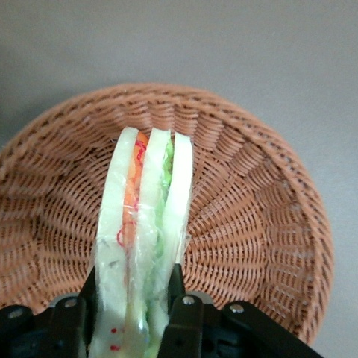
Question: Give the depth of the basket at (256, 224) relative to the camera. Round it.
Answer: 26 cm

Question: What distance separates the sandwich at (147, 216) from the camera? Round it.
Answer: 16 cm

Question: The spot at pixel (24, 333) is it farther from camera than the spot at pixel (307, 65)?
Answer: no

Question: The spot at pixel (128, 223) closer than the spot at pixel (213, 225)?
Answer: yes

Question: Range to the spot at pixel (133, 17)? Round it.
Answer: 26 cm

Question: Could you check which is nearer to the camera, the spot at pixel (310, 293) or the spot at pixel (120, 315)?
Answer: the spot at pixel (120, 315)

